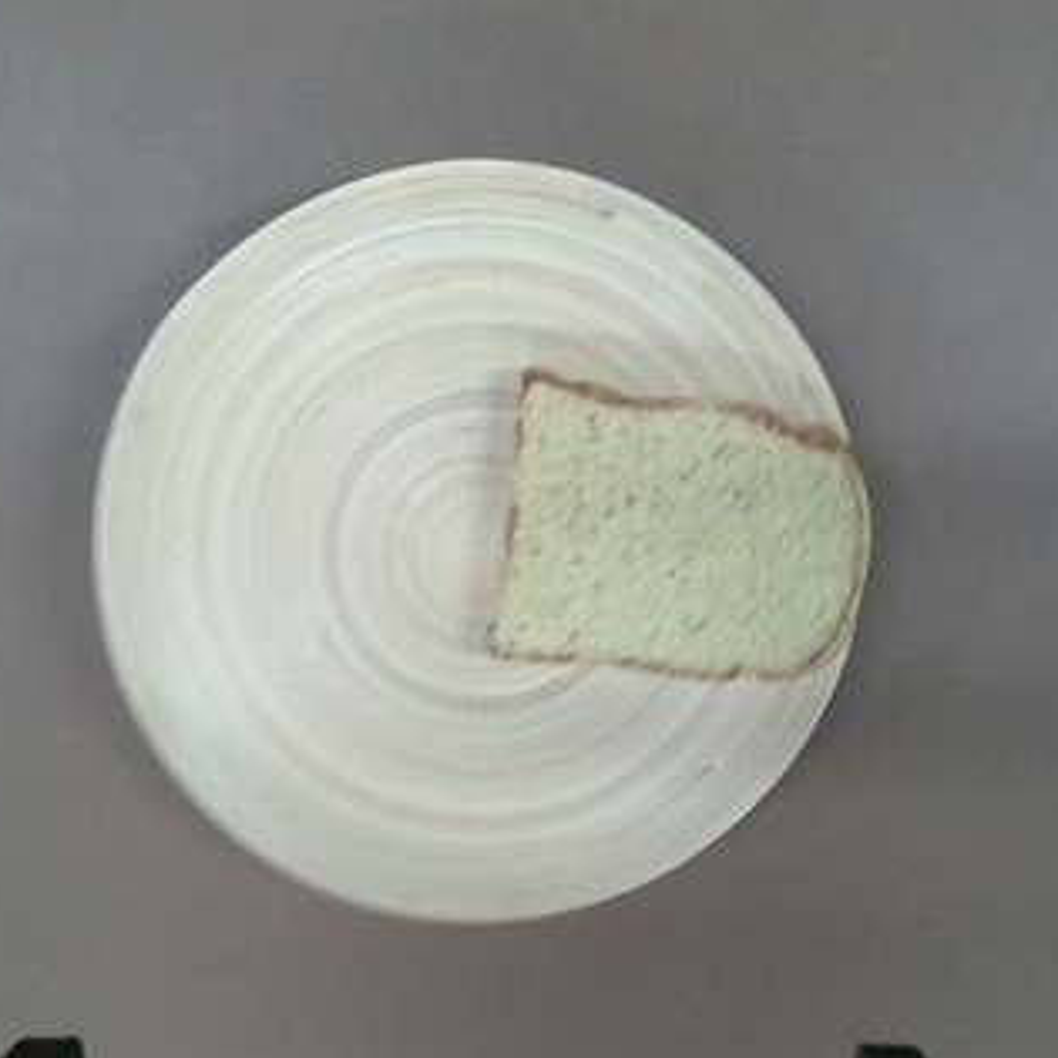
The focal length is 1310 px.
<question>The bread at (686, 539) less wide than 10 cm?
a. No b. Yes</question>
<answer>a</answer>
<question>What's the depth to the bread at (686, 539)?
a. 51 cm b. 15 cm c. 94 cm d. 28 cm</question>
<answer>a</answer>
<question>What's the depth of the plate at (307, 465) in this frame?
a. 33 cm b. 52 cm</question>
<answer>b</answer>
